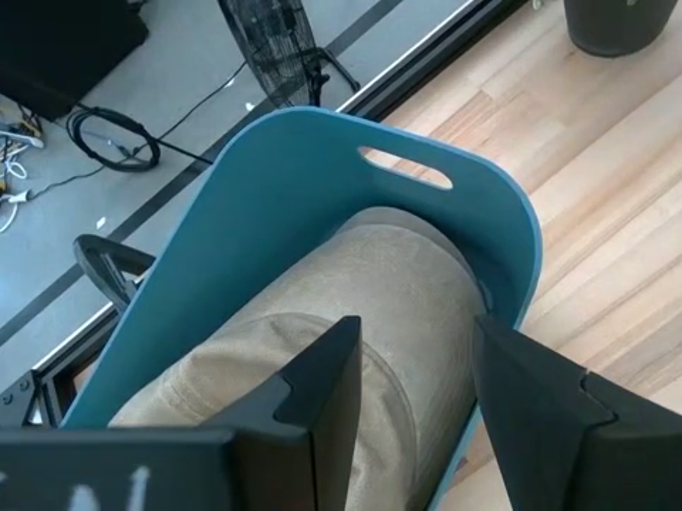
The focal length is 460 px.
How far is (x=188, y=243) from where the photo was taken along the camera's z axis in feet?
0.836

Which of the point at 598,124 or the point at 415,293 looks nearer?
the point at 415,293

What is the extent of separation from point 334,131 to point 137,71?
76.00 inches

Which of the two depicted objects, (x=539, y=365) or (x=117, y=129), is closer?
(x=539, y=365)

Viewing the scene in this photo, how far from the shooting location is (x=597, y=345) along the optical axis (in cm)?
25.8

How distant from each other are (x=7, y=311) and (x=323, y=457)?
2.151 m

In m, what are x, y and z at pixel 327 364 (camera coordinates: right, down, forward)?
(-0.002, 0.019, 0.079)

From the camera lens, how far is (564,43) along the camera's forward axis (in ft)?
1.086

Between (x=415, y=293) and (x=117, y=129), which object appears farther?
(x=117, y=129)

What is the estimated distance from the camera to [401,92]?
1.181ft

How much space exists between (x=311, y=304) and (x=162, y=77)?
72.33 inches

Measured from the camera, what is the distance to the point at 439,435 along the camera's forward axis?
0.725ft

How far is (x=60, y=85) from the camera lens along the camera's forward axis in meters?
1.832

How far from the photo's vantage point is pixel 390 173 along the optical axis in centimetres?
26.3

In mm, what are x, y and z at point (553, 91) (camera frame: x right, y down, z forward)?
(154, -119, 322)

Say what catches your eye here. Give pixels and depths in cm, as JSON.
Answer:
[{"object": "blue bin", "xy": [345, 156], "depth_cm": 26.9}, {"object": "tan hat", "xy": [360, 284], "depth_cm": 25.3}]

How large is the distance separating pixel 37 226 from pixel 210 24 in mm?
1039

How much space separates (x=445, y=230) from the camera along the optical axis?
287 millimetres
